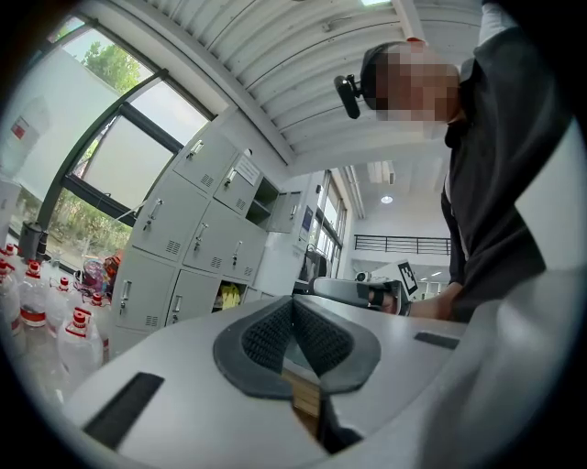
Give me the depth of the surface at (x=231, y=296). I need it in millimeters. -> Roughly 1026 millimetres from the viewpoint.
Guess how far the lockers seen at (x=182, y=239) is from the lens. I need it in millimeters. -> The depth is 675 millimetres.
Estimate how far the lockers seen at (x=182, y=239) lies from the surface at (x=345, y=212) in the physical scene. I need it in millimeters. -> About 6808 millimetres.
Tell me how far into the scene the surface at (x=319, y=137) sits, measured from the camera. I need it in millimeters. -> Somewhere near 1786 millimetres.
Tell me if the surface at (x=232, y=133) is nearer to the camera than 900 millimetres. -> no
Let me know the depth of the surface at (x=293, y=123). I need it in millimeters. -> Roughly 1639 millimetres.
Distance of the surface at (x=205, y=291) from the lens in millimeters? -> I'd say 779 millimetres.
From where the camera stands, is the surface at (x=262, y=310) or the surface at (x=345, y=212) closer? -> I'd say the surface at (x=262, y=310).
